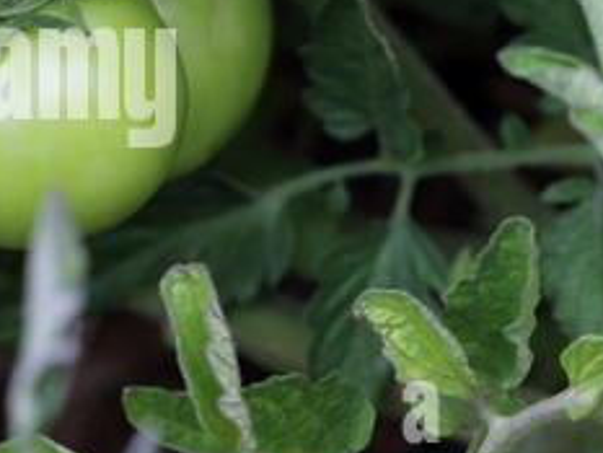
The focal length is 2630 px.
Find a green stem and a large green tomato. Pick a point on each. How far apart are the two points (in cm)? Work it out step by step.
Green stem: at (441, 166), depth ~ 66.4 cm
Large green tomato: at (40, 143), depth ~ 55.7 cm
Gap across the image ~ 10.2 cm
Depth gap = 66.4 - 55.7 = 10.7 cm
Straight-line distance = sqrt(gap across the image**2 + depth gap**2) = sqrt(10.2**2 + 10.7**2) = 14.8 cm
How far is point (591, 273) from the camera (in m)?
0.61
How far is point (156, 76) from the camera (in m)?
0.57
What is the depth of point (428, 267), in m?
0.65
